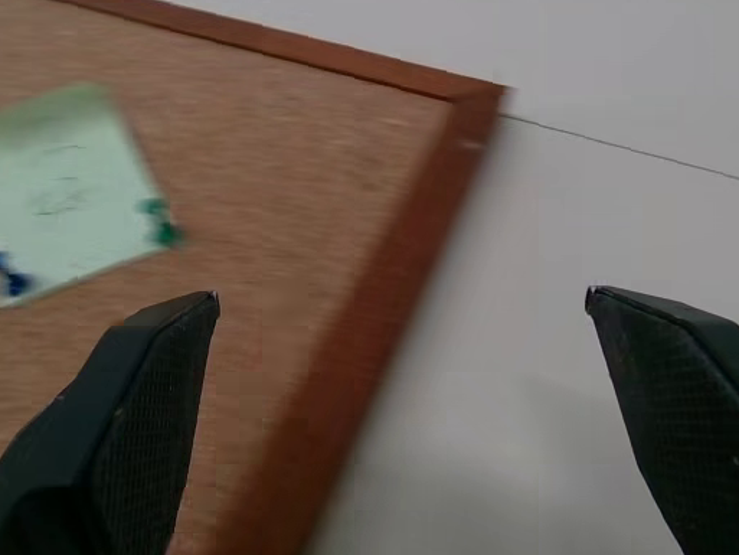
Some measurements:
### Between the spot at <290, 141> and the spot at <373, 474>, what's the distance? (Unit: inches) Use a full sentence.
The 3D distance between the spot at <290, 141> and the spot at <373, 474> comes to 5 in.

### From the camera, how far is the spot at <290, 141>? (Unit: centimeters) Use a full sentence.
From the lens, the spot at <290, 141> is about 20 cm away.

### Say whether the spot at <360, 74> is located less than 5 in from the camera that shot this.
no

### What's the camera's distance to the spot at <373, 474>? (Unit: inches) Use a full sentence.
The camera is separated from the spot at <373, 474> by 5 in.

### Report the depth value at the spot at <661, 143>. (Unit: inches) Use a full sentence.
The spot at <661, 143> lies at roughly 9 in from the camera.

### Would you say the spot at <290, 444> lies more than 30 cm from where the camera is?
no

